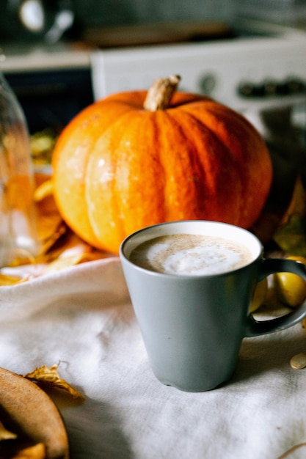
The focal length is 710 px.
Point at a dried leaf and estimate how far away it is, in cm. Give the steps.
Pixel: (53, 380)
Opposite edges: (33, 370), (84, 396)
Apparent span = √((84 − 33)² + (396 − 370)²) = 57 px
Real span ≈ 3.8 cm
Depth = focal length × real span ÷ apparent span = 710 × 3.8 ÷ 57 = 47.3 cm
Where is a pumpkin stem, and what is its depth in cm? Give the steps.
Pixel: (161, 93)
Opposite edges: (147, 109), (177, 75)
Apparent span = √((177 − 147)² + (109 − 75)²) = 45 px
Real span ≈ 4.0 cm
Depth = focal length × real span ÷ apparent span = 710 × 4.0 ÷ 45 = 63.1 cm
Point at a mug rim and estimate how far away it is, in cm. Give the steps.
Pixel: (182, 223)
Opposite edges: (120, 245), (261, 243)
Apparent span = √((261 − 120)² + (245 − 243)²) = 141 px
Real span ≈ 9.8 cm
Depth = focal length × real span ÷ apparent span = 710 × 9.8 ÷ 141 = 49.3 cm
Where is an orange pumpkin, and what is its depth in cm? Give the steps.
Pixel: (158, 165)
Opposite edges: (54, 174), (268, 154)
Apparent span = √((268 − 54)² + (174 − 154)²) = 215 px
Real span ≈ 18.4 cm
Depth = focal length × real span ÷ apparent span = 710 × 18.4 ÷ 215 = 60.8 cm
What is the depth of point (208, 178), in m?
0.601
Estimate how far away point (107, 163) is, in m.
0.605
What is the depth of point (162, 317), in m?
0.463
